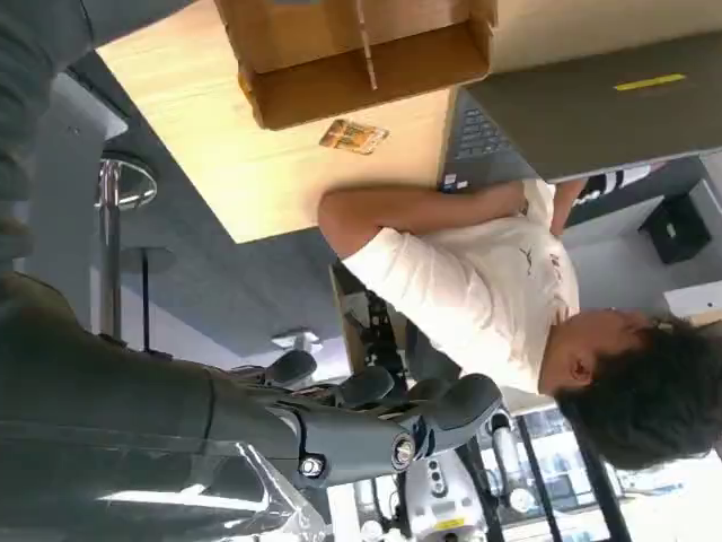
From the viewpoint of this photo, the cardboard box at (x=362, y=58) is 41.7 cm away.
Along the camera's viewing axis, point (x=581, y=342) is 76.3 cm out.
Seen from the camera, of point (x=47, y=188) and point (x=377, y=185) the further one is point (x=47, y=188).
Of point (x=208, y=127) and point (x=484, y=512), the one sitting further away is point (x=484, y=512).
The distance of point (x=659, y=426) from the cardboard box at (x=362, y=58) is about 57.4 cm.
